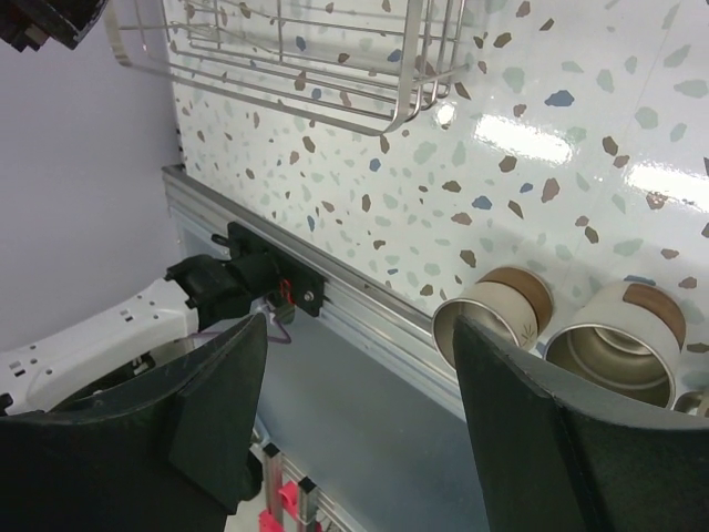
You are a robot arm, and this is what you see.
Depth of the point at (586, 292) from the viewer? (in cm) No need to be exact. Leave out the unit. 35
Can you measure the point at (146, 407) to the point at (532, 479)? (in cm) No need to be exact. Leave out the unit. 7
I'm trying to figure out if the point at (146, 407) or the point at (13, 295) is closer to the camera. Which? point at (146, 407)
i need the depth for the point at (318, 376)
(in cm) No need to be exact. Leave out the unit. 68
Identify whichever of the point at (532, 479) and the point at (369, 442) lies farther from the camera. point at (369, 442)
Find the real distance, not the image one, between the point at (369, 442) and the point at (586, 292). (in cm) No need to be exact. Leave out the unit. 43
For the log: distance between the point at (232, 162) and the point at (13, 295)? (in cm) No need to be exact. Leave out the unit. 40
